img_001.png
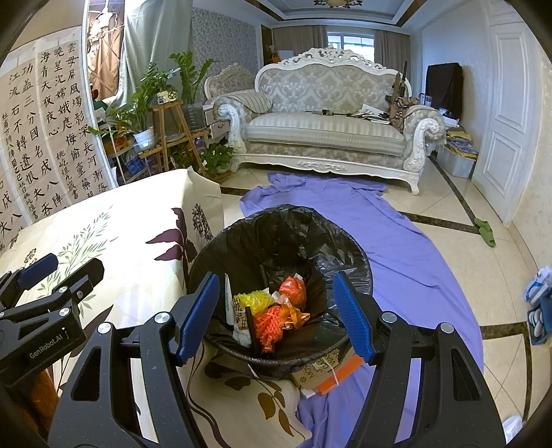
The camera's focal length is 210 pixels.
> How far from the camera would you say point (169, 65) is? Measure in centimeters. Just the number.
104.9
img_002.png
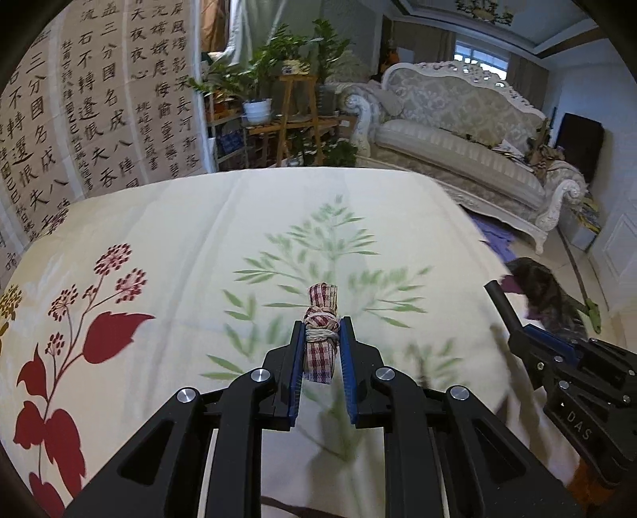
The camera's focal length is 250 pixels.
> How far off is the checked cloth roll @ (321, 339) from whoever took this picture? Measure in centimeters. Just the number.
11.0
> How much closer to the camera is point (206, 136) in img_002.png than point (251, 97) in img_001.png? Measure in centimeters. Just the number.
80.0
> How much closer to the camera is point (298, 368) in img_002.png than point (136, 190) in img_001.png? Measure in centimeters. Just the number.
31.0
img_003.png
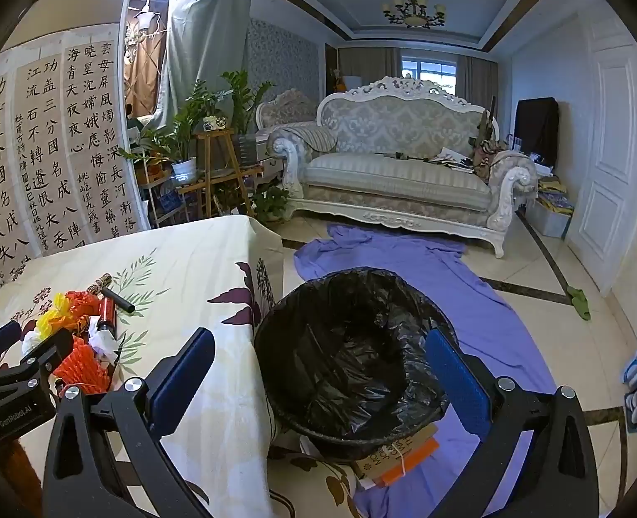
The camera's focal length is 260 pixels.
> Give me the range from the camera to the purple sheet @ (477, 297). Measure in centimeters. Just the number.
112.1
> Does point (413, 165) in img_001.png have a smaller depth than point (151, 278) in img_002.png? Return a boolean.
false
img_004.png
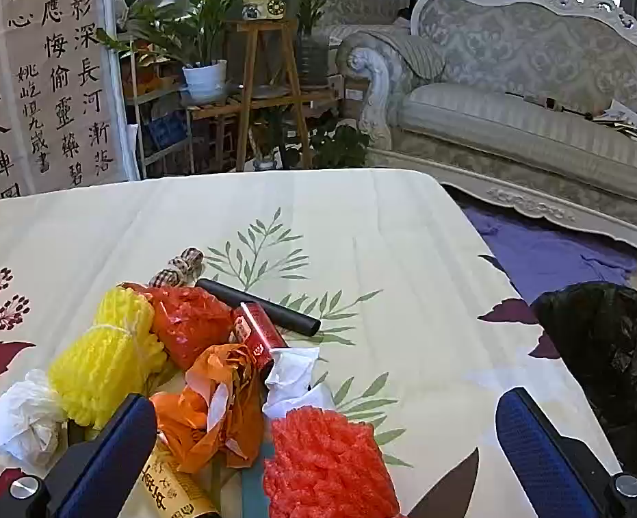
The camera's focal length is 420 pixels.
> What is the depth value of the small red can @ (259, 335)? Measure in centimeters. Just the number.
23.2
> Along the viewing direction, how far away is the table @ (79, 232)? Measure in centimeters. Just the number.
36.9
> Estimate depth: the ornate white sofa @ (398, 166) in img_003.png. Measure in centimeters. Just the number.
150.6
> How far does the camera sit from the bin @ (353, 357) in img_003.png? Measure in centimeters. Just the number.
43.8
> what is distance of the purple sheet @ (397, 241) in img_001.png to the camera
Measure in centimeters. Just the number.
107.1
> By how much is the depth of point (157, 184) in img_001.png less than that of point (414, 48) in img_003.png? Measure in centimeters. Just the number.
342.7
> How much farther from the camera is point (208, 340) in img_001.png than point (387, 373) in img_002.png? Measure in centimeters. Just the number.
13.7
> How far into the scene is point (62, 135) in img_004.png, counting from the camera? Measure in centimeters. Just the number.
97.9
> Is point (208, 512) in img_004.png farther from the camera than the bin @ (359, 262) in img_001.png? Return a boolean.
false
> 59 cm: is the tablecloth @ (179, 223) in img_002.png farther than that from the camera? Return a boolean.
false
